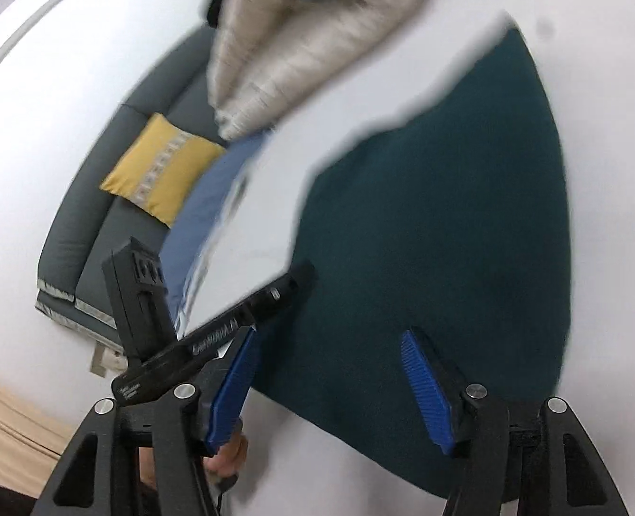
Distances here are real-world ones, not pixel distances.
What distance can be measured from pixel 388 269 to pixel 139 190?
1.109m

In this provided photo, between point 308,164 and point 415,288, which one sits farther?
point 308,164

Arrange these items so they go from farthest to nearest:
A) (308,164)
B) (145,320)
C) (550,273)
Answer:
(308,164) > (145,320) > (550,273)

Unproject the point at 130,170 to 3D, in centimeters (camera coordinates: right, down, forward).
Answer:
(-75.0, -34.6, 96.7)

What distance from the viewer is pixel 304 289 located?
0.256 m

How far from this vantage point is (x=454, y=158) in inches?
6.95

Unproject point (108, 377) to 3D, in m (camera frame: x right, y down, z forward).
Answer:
(-1.000, 0.567, 1.049)

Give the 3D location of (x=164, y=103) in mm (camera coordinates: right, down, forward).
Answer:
(-757, -750, 1148)

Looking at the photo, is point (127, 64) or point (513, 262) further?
point (127, 64)

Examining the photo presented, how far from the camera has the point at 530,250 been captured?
4.73 inches

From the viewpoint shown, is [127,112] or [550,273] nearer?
[550,273]

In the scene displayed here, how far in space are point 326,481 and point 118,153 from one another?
1417mm

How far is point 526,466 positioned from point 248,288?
423 millimetres

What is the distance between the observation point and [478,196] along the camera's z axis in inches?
6.05

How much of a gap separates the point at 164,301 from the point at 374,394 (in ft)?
0.627

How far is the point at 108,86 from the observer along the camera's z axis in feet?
3.470

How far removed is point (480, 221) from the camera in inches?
5.82

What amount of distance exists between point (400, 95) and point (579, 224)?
0.948 ft

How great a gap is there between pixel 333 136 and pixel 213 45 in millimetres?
1413

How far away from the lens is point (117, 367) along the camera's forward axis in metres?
1.079

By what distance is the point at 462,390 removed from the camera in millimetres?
70

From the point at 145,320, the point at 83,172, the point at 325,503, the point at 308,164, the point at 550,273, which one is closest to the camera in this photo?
the point at 550,273

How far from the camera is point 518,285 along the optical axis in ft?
0.392
